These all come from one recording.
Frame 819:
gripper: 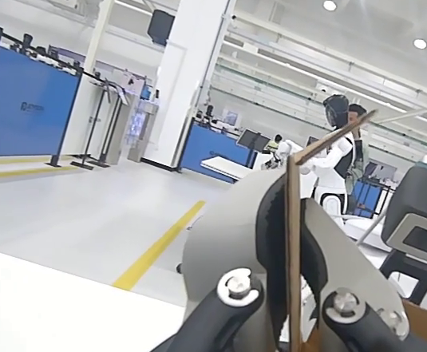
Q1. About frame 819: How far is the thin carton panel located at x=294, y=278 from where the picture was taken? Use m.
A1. 0.11

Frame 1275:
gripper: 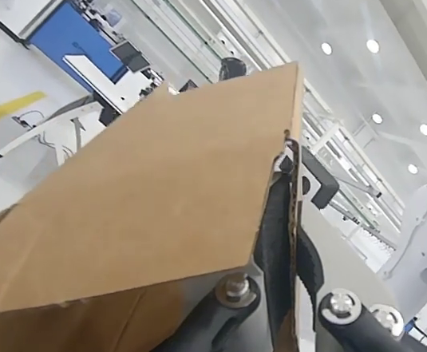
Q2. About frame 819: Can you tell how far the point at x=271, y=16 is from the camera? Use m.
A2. 6.42

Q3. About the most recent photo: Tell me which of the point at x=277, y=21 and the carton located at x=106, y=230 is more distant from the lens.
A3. point at x=277, y=21

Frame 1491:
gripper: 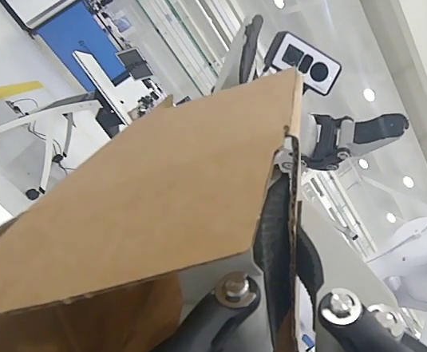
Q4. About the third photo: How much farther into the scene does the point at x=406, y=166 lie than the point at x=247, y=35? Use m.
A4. 5.49

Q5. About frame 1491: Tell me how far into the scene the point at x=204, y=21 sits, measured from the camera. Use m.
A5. 6.45

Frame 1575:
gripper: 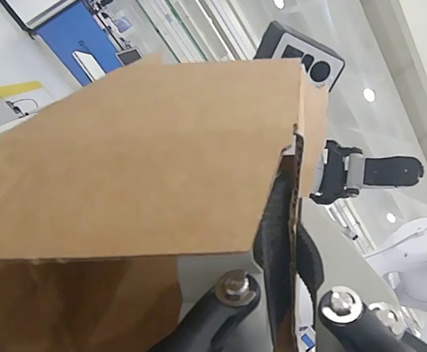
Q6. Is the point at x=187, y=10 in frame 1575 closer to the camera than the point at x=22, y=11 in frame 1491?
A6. No.

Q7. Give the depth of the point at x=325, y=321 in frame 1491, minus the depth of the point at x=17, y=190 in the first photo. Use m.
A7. -3.25

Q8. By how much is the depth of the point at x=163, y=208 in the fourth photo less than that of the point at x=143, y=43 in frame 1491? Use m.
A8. 6.24

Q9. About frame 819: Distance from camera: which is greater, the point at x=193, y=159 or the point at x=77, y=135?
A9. point at x=193, y=159

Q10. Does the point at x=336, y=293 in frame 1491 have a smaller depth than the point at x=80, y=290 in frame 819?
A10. Yes.

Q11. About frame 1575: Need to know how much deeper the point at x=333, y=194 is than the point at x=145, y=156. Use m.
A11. 0.16

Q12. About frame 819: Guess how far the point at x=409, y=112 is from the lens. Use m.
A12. 5.90

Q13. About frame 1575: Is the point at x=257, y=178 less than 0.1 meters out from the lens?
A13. Yes.

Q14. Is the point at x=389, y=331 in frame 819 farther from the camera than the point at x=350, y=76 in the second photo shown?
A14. No.

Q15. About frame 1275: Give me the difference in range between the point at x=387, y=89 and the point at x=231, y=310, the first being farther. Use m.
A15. 5.71

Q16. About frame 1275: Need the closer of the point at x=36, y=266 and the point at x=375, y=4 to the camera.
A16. point at x=36, y=266

